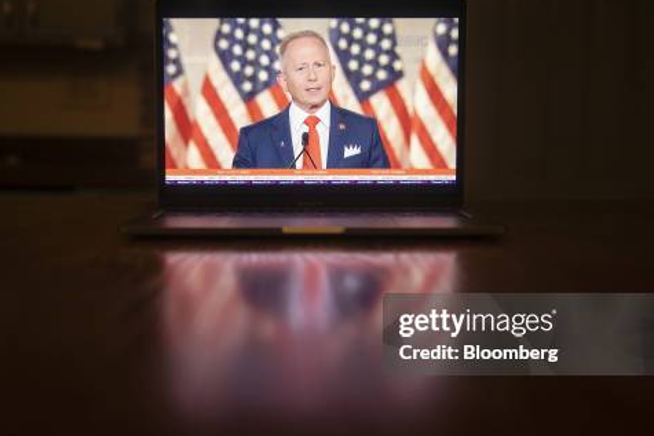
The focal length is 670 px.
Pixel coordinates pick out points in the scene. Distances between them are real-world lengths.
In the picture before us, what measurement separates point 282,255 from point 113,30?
2658 mm

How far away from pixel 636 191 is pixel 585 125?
0.38 metres

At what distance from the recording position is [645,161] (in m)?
3.04

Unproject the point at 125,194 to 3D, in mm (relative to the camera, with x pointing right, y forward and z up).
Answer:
(-829, 2755, 96)

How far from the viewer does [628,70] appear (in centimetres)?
300

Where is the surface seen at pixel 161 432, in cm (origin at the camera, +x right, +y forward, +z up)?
(-6, 25, -8)

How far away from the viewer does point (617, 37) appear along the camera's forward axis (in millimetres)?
2993

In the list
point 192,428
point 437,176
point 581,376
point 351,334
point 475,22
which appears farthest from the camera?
point 475,22

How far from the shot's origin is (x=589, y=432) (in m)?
0.26

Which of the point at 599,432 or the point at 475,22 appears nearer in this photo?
the point at 599,432

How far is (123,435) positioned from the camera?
250 millimetres

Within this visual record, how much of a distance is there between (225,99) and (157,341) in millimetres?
610

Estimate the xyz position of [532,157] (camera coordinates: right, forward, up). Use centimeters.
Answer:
(91, 304, 27)

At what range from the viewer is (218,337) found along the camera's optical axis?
368 millimetres

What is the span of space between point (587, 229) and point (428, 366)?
593 millimetres

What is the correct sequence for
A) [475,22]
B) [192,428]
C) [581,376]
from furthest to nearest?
[475,22] > [581,376] > [192,428]

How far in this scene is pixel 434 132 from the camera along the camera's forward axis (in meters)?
0.92

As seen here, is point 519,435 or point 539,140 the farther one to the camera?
point 539,140

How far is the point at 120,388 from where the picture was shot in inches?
11.6

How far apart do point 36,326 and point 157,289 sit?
110 mm

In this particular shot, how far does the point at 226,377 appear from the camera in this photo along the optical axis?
1.01 ft

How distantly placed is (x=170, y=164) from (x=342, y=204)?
24 centimetres

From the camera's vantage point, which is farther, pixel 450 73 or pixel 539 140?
pixel 539 140
